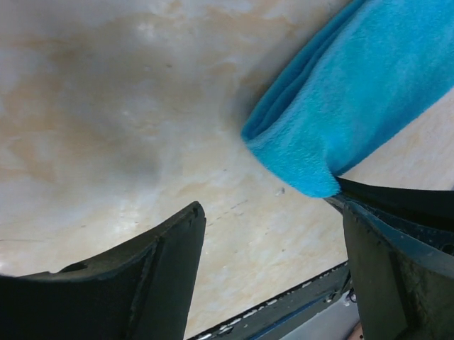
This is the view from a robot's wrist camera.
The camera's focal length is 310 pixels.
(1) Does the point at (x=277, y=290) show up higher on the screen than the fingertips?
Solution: No.
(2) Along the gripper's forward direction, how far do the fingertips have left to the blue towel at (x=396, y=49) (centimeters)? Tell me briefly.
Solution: Approximately 10.9 cm.
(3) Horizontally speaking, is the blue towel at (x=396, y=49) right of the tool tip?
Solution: Yes.
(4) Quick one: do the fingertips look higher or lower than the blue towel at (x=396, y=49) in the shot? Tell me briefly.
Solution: The fingertips are lower in the shot.
